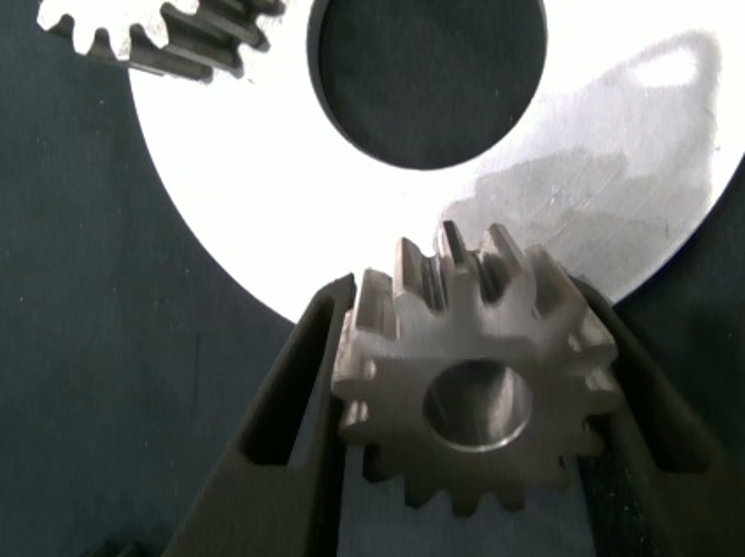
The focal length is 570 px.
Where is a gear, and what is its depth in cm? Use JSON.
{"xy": [472, 382], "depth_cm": 8.8}
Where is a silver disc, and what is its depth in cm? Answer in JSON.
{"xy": [602, 181], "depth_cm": 11.5}
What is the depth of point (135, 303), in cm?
14.5
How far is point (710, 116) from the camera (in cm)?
10.8
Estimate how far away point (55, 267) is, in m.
0.146
